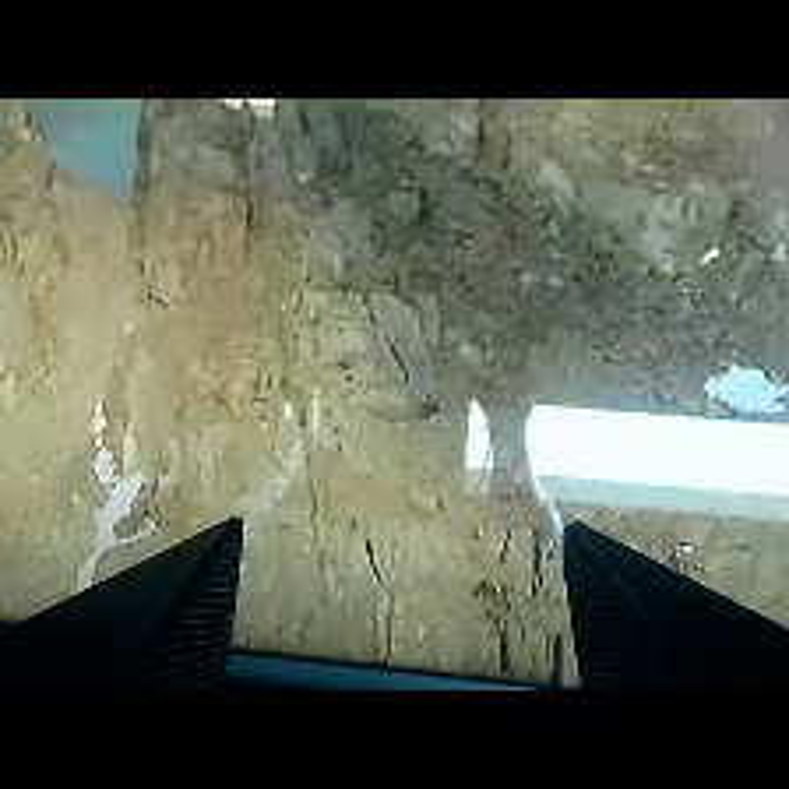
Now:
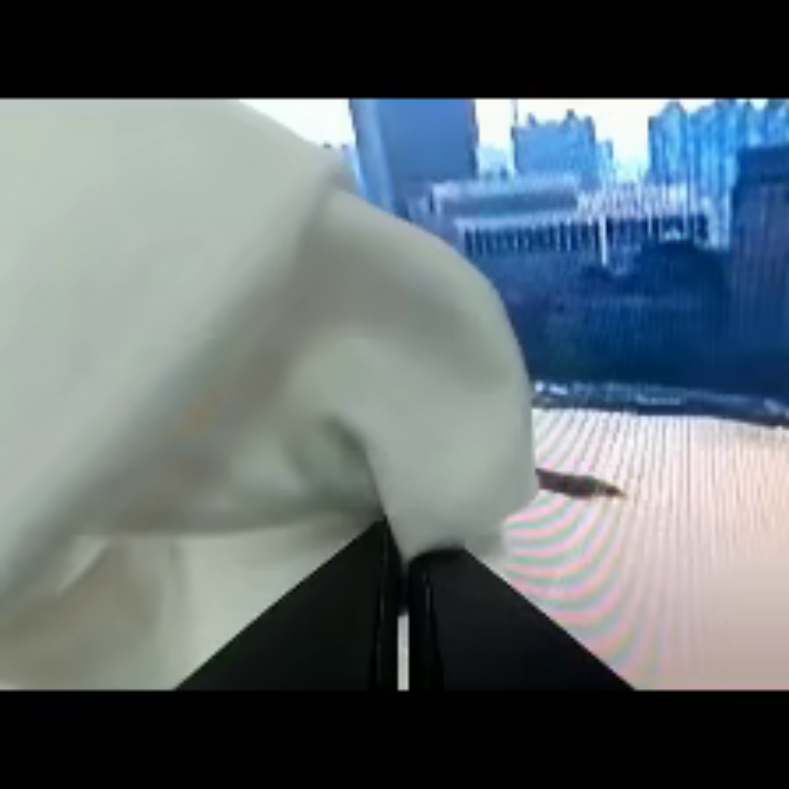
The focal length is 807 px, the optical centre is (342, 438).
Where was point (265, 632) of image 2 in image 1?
on the gripper
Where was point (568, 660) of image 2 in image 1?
on the gripper
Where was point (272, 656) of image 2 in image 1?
on the gripper
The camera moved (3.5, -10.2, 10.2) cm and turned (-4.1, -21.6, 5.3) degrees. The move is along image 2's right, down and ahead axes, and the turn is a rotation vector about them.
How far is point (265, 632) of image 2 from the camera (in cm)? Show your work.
Match in image 1: it moves with the camera, so can't triangulate
Depth ≈ 11.9 cm
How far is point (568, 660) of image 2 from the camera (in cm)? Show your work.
Match in image 1: it moves with the camera, so can't triangulate
Depth ≈ 11.0 cm
